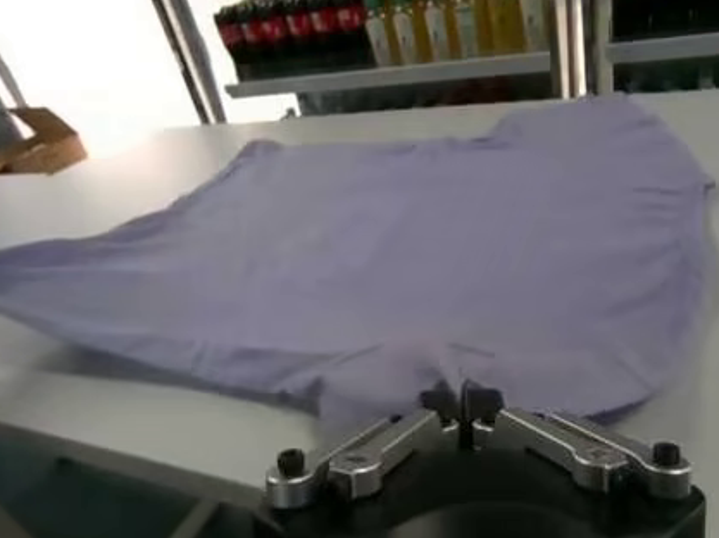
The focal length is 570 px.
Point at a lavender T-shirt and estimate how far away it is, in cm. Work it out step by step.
Position in the image: (407, 245)
Endpoints: (35, 329), (710, 241)
Span in pixels = sqrt((710 - 35)^2 + (329 - 241)^2) = 681 px
Physical span: about 51.6 cm
Distance from the camera = focal length * physical span / span in pixels = 570 * 51.6 / 681 = 43.2 cm
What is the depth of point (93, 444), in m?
0.355
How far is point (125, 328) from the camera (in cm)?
42.7
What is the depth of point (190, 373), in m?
0.388
